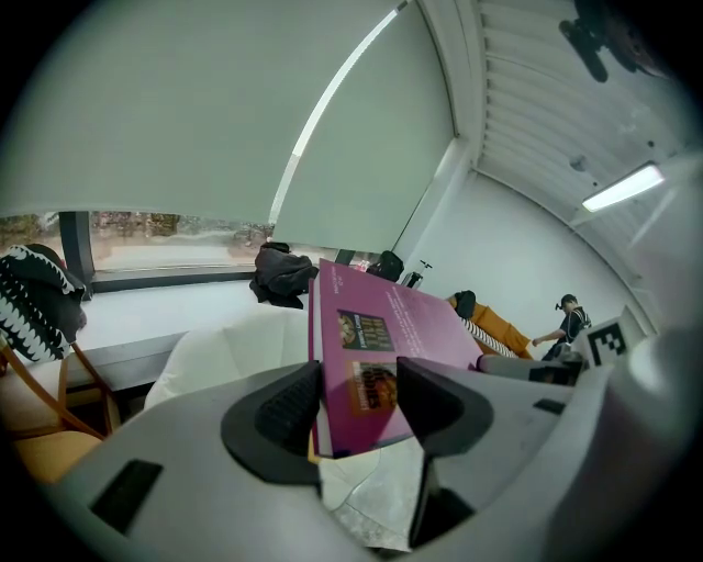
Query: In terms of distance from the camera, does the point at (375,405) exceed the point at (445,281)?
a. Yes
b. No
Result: b
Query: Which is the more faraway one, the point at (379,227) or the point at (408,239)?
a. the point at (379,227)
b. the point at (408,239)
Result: b
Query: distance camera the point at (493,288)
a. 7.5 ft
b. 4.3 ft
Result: a
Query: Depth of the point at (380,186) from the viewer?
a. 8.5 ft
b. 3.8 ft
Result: b
